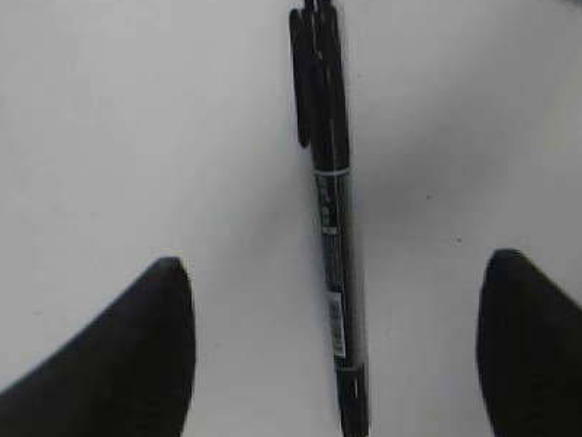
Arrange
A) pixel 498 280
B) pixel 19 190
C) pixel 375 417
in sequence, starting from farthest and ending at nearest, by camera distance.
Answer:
pixel 375 417 → pixel 19 190 → pixel 498 280

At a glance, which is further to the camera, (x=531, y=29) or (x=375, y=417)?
(x=375, y=417)

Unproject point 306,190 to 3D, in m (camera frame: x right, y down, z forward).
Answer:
(0.005, -0.008, 0.213)

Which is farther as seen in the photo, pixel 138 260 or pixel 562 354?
pixel 138 260

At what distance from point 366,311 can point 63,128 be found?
10.6 centimetres

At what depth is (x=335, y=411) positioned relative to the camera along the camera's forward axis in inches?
9.38

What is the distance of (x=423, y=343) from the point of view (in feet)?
0.752

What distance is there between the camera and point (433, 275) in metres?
0.221

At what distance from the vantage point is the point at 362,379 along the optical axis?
0.229m

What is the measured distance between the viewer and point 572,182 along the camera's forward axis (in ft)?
0.688

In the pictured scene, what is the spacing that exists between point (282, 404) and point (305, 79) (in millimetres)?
108

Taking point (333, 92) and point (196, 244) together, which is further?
point (196, 244)

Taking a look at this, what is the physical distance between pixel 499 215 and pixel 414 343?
0.050 meters

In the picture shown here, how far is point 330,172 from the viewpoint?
20.1 centimetres

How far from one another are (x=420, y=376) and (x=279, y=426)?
0.160 feet

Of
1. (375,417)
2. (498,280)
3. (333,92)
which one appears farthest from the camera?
(375,417)

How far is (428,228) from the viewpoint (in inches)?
8.51

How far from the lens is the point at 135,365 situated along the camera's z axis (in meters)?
0.093

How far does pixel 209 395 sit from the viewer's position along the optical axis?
0.238 m

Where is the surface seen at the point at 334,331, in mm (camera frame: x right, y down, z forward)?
(13, 34, 220)

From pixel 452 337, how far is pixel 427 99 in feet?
0.255

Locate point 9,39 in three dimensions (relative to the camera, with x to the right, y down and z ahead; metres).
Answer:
(-0.077, -0.050, 0.201)
